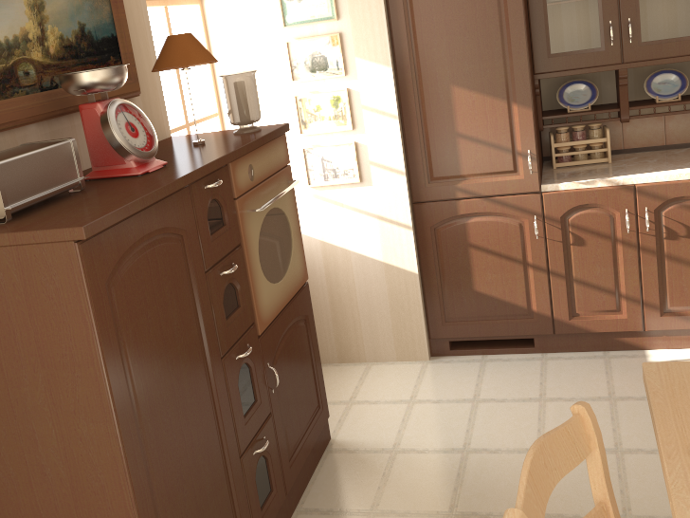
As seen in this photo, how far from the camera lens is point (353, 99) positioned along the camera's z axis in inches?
154

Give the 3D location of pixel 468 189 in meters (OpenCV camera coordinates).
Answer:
(0.58, -0.33, 3.96)

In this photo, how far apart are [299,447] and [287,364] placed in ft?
1.07

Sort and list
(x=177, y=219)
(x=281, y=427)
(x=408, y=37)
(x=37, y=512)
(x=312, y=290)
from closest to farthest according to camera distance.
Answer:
(x=37, y=512)
(x=177, y=219)
(x=281, y=427)
(x=408, y=37)
(x=312, y=290)

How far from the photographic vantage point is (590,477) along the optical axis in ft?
6.03

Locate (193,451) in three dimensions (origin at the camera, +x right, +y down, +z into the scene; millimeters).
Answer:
(-419, 530, 2348)

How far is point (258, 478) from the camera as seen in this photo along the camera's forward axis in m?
2.80

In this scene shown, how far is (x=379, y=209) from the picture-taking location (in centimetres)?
405

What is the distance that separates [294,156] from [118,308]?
218 cm

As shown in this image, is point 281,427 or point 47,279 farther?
point 281,427

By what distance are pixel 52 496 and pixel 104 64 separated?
148cm

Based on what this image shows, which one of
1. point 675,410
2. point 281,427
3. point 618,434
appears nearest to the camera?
point 675,410

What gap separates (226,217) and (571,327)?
205 cm

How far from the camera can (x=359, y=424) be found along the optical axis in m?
3.69

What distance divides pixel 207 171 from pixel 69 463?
2.97 ft

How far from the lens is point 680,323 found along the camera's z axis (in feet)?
12.8

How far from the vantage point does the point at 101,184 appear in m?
2.38

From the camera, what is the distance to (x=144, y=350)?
6.94ft

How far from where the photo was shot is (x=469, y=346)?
4256 mm

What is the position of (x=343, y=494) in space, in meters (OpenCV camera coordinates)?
(-0.01, 0.87, 3.17)

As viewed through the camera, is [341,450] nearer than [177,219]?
No

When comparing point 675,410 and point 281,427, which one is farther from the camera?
point 281,427

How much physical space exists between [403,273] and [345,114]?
825 millimetres
